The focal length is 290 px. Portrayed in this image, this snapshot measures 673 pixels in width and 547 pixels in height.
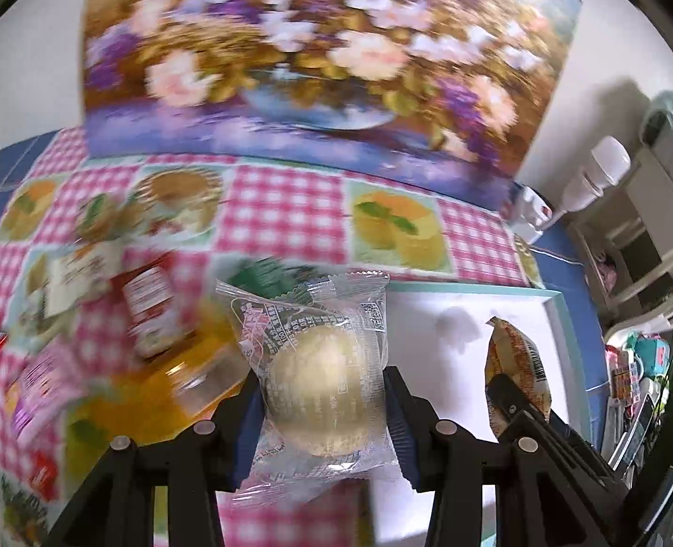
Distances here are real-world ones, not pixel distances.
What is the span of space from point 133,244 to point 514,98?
17.72 inches

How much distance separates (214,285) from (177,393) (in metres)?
0.11

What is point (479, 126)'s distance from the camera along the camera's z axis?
0.29 meters

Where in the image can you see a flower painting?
(318, 66)

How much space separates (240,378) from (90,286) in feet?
0.52

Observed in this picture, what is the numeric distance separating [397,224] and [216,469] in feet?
0.94

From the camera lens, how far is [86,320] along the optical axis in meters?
0.17

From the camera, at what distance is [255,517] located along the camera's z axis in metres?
0.14

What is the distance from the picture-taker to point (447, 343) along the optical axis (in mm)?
244

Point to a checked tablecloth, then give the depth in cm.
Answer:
(283, 216), 27.3 cm

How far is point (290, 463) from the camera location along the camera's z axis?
0.12 meters

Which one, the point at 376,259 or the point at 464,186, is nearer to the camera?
the point at 376,259

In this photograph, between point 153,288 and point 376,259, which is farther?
point 376,259

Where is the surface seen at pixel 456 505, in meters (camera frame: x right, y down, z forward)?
(0.028, 0.050, 0.044)

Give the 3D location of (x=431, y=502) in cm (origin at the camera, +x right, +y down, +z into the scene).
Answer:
(8.0, 18.0, 16.7)

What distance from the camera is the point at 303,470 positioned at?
4.53 inches

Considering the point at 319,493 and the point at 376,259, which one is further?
the point at 376,259

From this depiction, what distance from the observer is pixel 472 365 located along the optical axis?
9.38 inches

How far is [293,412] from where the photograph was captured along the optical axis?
99 millimetres
